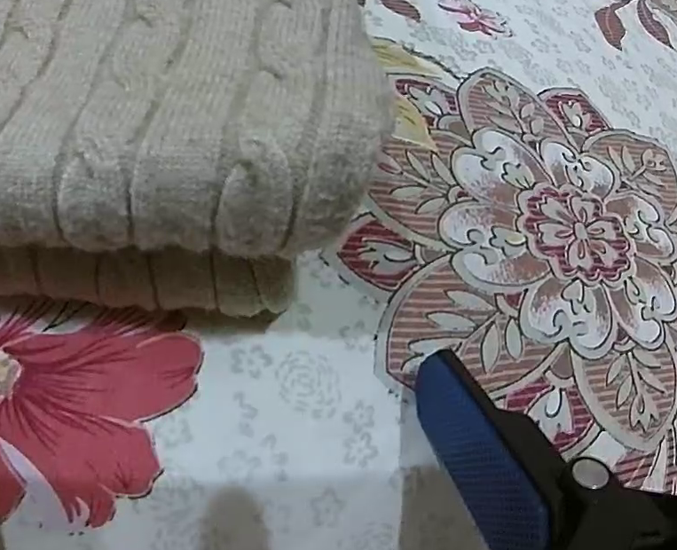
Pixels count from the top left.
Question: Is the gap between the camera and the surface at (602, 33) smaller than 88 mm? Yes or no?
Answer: no

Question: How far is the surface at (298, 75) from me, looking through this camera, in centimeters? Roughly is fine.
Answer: approx. 10 cm

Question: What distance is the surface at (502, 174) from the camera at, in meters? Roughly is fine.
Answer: approx. 0.15 m

